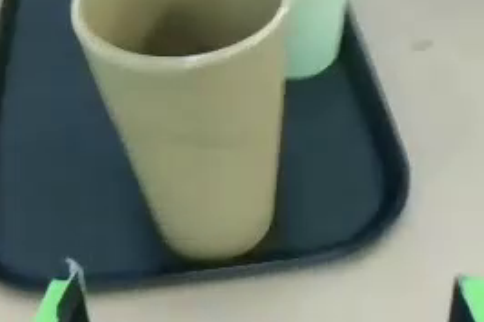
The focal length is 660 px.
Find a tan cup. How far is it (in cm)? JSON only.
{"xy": [179, 13], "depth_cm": 29.8}
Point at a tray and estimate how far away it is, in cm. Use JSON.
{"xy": [50, 186], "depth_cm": 38.5}
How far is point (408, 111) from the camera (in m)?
0.420
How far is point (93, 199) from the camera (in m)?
0.379
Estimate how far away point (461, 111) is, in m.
0.419
